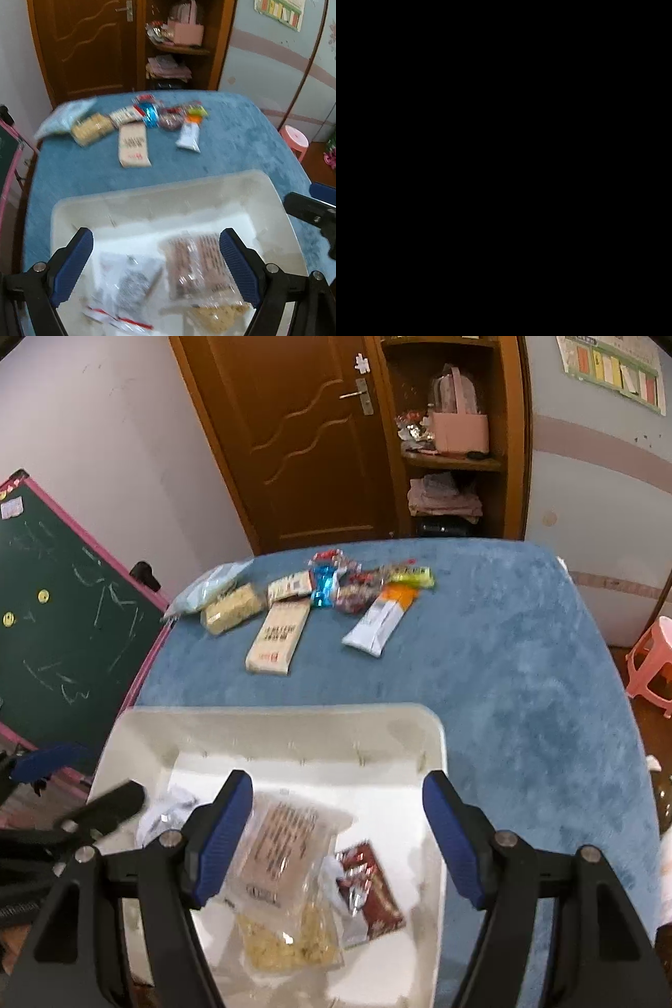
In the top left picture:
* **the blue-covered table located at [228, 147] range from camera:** 41.1 cm.
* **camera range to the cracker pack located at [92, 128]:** 36.9 cm.
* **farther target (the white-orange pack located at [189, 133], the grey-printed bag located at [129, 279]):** The white-orange pack.
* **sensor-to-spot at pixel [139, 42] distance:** 120.0 cm.
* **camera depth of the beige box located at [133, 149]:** 35.9 cm.
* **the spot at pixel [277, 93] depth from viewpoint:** 108.6 cm.
